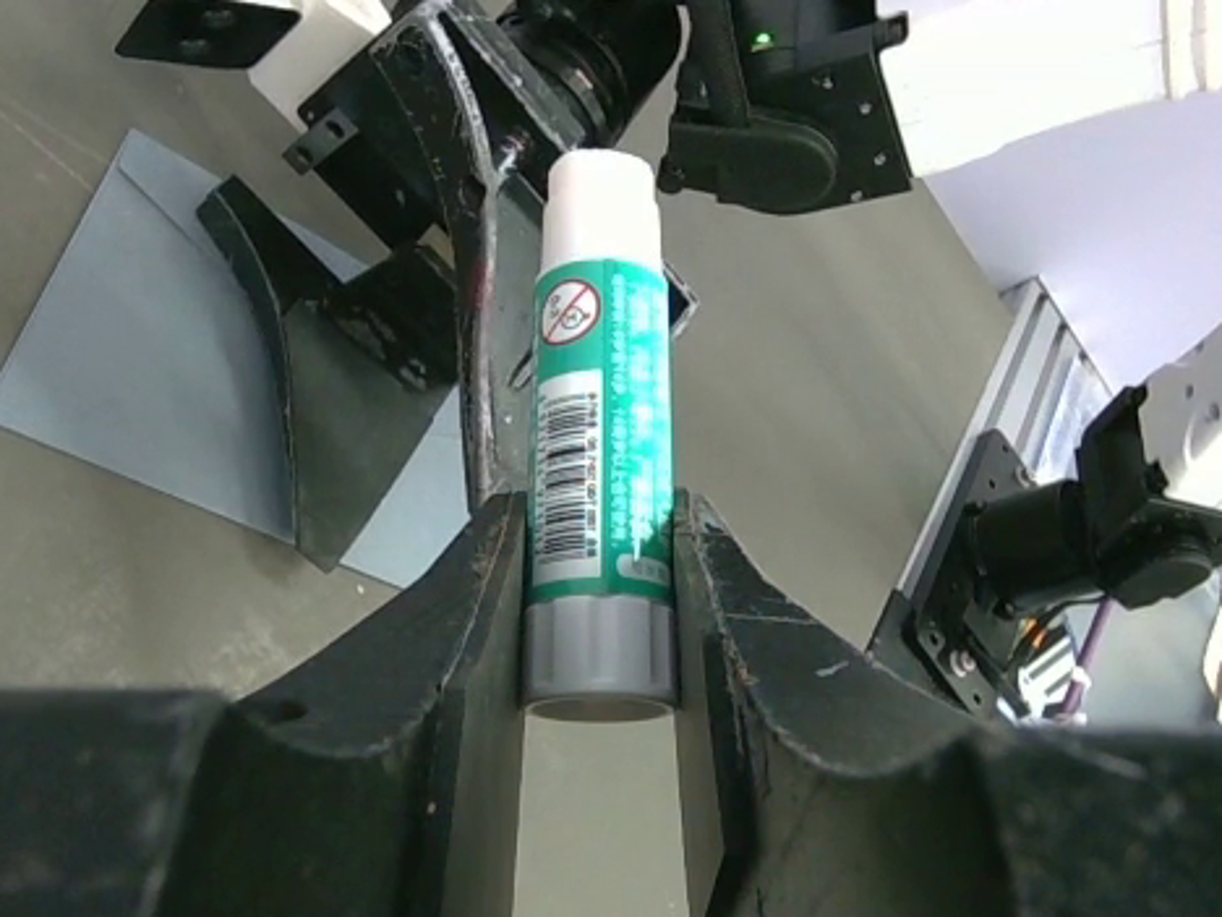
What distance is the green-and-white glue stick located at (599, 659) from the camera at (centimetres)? Its depth is about 11.7 centimetres.
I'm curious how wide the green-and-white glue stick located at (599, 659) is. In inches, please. I'd put it at 0.7 inches.
